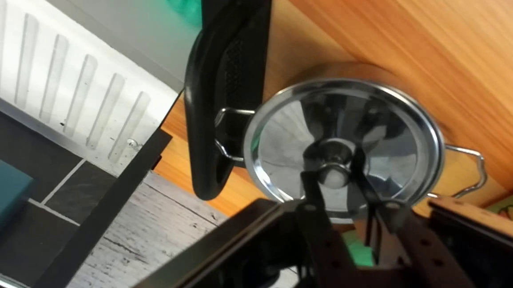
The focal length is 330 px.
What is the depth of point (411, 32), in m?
0.15
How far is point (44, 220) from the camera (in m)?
0.23
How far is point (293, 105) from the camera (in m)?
0.16
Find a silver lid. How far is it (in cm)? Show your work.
Pixel: (328, 116)
Endpoints: (244, 142), (443, 154)
Span in pixels = √((443 − 244)² + (154 − 142)²) = 199 px
True span ≈ 10.4 cm
Distance = focal length × true span / span in pixels = 330 × 10.4 / 199 = 17.2 cm
